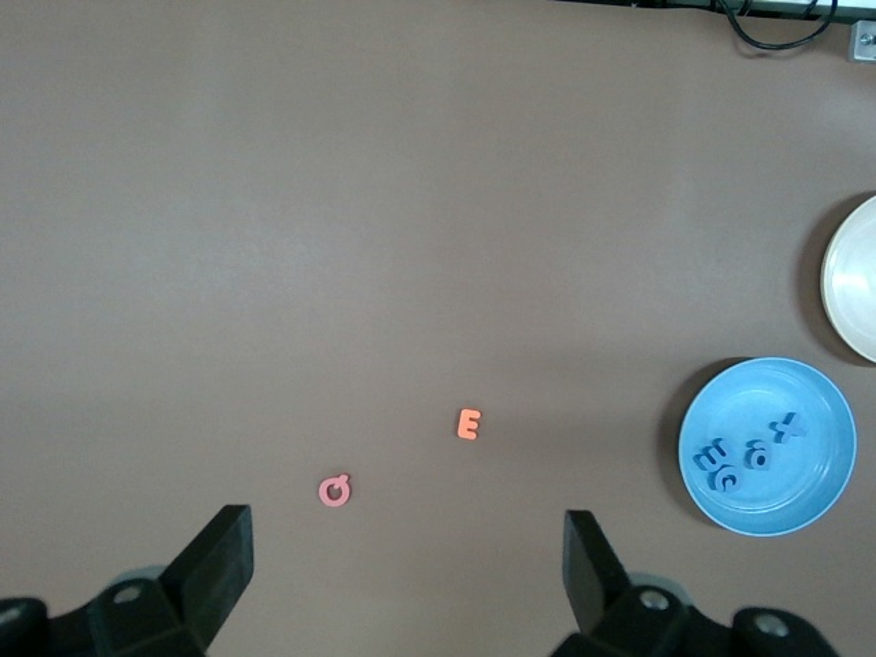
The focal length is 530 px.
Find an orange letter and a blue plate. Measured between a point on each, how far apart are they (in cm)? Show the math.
Orange letter: pixel (470, 416), depth ≈ 57.6 cm
Blue plate: pixel (768, 445), depth ≈ 58.7 cm
Gap across the image ≈ 33.6 cm
Depth gap = 58.7 − 57.6 = 1.1 cm
Distance = √(gap across the image² + depth gap²) = √(33.6² + 1.1²) = 33.6 cm
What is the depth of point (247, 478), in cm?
57.8
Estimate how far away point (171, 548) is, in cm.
58.0
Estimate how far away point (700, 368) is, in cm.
58.8
